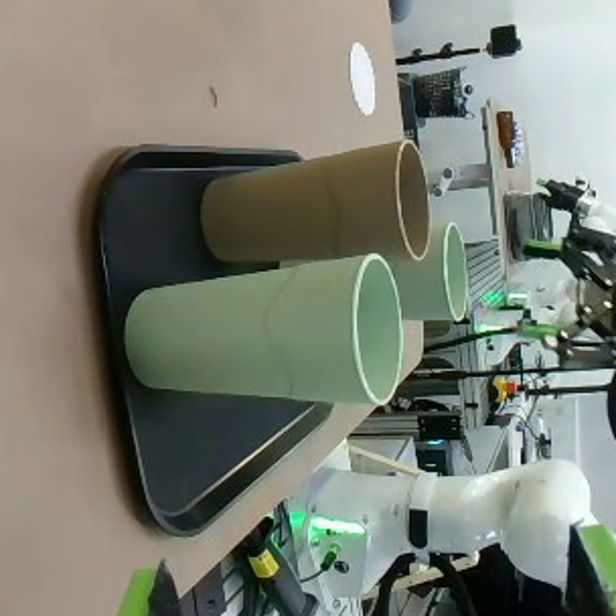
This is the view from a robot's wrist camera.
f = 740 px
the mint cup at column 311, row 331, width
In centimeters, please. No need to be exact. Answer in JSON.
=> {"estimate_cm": 7}
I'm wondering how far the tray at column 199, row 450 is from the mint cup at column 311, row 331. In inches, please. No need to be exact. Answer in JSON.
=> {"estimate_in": 8}
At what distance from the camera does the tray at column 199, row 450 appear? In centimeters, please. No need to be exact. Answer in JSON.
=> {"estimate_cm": 52}
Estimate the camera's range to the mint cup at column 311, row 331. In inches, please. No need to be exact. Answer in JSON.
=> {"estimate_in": 15}
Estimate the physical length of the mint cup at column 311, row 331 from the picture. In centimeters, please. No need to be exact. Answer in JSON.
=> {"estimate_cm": 17}
